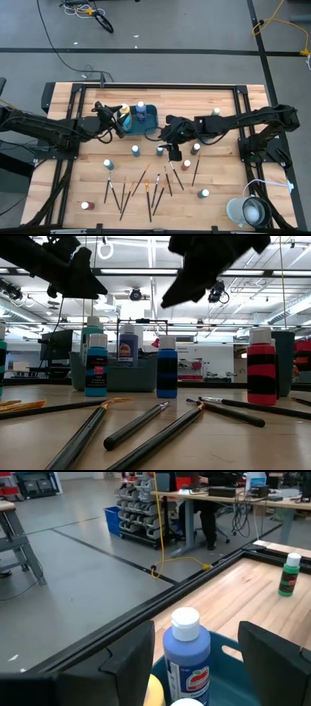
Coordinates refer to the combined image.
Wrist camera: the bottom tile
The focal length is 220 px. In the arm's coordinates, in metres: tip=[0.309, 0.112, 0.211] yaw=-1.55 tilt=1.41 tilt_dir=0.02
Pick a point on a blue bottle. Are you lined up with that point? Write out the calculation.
Blue bottle: pixel (186, 653)
Where the gripper would land if lowered vertically: (195, 700)
Offset right in the image ≈ -0.003 m
Offset up in the image ≈ 0.065 m
Image right, in the arm's axes = (cos(yaw), sin(yaw)) = (cos(-1.55), sin(-1.55)) = (0.021, -1.000)
Image up, in the arm's axes = (-sin(yaw), cos(yaw)) = (1.000, 0.021)
Move = offset right * image right + offset up * image up = -0.003 * (0.021, -1.000) + 0.065 * (1.000, 0.021) = (0.065, 0.004) m
Goal = tip + move = (0.309, 0.112) + (0.065, 0.004) = (0.374, 0.116) m
Length of the move = sqrt(0.065^2 + 0.004^2) = 0.065 m
Lined up (within 0.02 m)? 0.065 >= 0.02, so no
